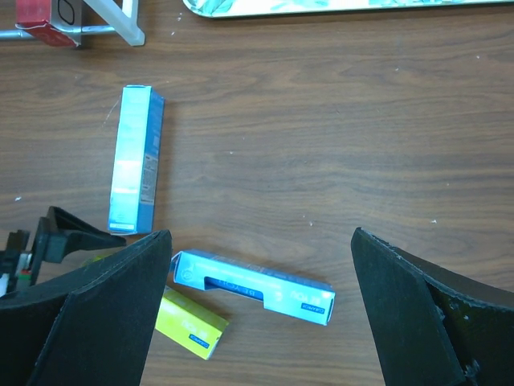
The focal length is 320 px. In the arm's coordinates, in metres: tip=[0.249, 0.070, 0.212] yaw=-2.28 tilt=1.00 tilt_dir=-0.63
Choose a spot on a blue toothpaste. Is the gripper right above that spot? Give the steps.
Blue toothpaste: at (254, 285)
Spot straight below the gripper: (285, 235)
Error right in the picture ~ -0.029 m
Error up in the picture ~ -0.049 m
Picture right, in the arm's axes = (cos(yaw), sin(yaw)) = (cos(-2.28), sin(-2.28)) = (-0.651, -0.759)
Picture up, in the arm's axes = (-sin(yaw), cos(yaw)) = (0.759, -0.651)
Move = error right * picture right + error up * picture up = -0.029 * (-0.651, -0.759) + (-0.049) * (0.759, -0.651) = (-0.018, 0.054) m
New position = tip + move = (0.249, 0.070) + (-0.018, 0.054) = (0.231, 0.124) m
Distance to move = sqrt((-0.018)**2 + 0.054**2) = 0.057 m
Lined up (within 0.02 m)? 0.057 >= 0.02, so no
